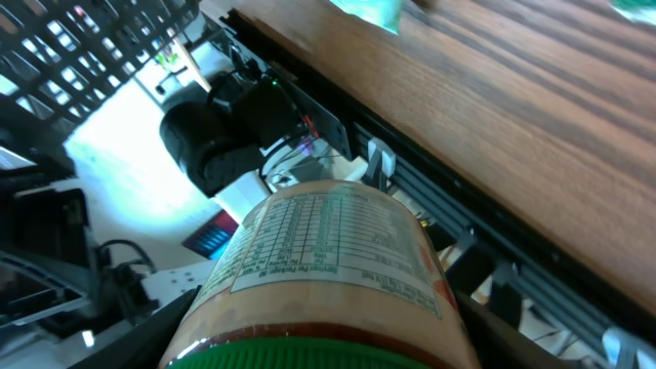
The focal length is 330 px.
<question>Estimate the distance between the camera and point column 165, row 24. Use a full sentence.</question>
<answer>From the viewpoint of this photo, point column 165, row 24 is 371 millimeters away.</answer>
<question>I need to know if point column 82, row 15 is closer than 220 millimeters to the camera. Write 1 for yes and 0 for no.</question>
<answer>0</answer>
<question>Depth reading at point column 262, row 22? Use a full sentence.</question>
<answer>Measured from the camera, point column 262, row 22 is 357 millimeters away.</answer>
<question>Between point column 262, row 22 and point column 165, row 24, how far is it? Use a full sentence.</question>
<answer>Measured in 3D, the distance from point column 165, row 24 to point column 262, row 22 is 113 millimeters.</answer>
<question>Compute the norm of the vector from point column 460, row 341 to point column 79, row 196. Use a full sentence.</question>
<answer>The real-world distance between point column 460, row 341 and point column 79, row 196 is approximately 359 millimeters.</answer>
<question>depth of point column 460, row 341
Use a full sentence.</question>
<answer>In this image, the depth of point column 460, row 341 is roughly 64 millimeters.</answer>
<question>What's the camera's distance to point column 122, row 215? Use a full sentence.</question>
<answer>The range from the camera to point column 122, row 215 is 2898 millimeters.</answer>
